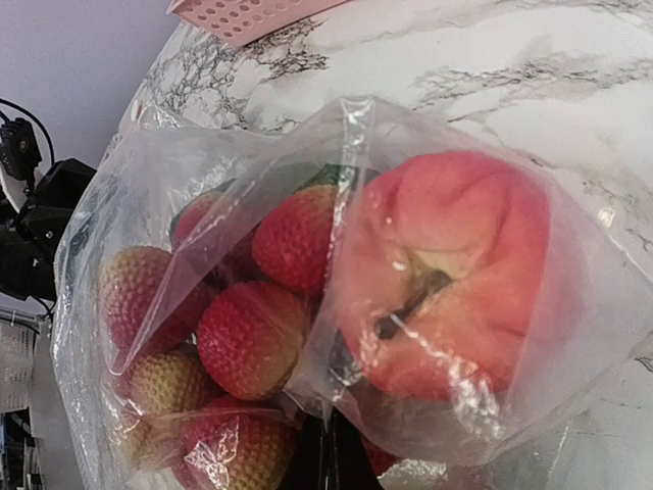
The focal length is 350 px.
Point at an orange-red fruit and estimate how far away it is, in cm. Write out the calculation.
Pixel: (255, 327)
Endpoints: (224, 389), (276, 284)
Span in the image = sqrt((276 - 224)**2 + (389 - 284)**2) = 117 px
Actual span ~ 3.7 cm
Distance from the camera = focal length * actual span / span in the image = 350 * 3.7 / 117 = 11.1 cm
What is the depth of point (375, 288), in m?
0.08
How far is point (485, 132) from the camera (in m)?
0.13
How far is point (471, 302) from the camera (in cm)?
7.4
